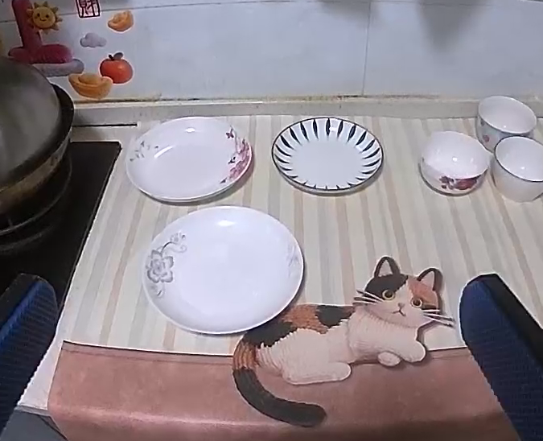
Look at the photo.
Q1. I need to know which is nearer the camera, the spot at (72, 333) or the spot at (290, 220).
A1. the spot at (72, 333)

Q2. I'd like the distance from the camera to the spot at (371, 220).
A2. 29.1 inches

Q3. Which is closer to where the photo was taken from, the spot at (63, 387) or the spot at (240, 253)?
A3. the spot at (63, 387)

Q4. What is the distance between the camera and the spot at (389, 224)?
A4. 28.8 inches

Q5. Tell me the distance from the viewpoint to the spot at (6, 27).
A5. 30.6 inches

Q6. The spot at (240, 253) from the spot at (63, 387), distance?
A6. 12.3 inches

